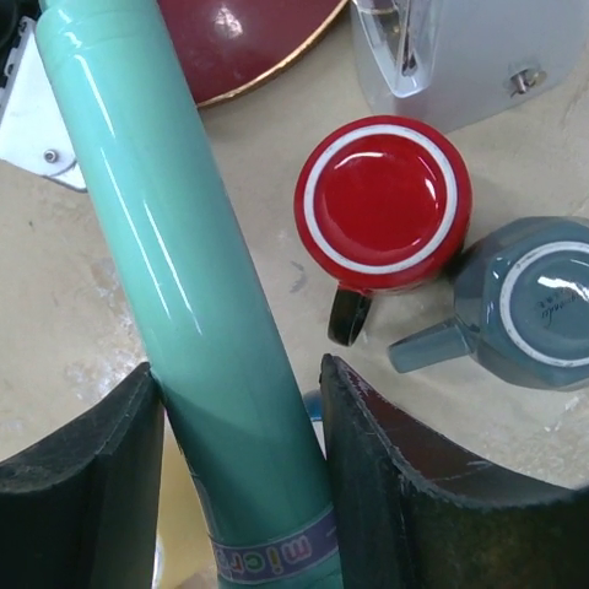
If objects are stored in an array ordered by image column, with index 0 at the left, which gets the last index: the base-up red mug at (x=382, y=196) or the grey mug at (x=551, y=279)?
the grey mug
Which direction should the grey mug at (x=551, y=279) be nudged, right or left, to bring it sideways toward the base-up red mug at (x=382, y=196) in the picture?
left
